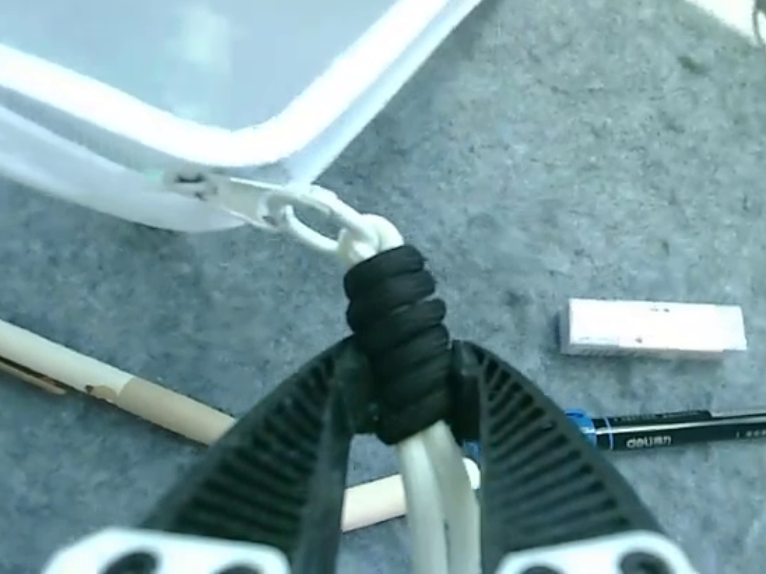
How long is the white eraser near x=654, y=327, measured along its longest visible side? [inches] 2.4
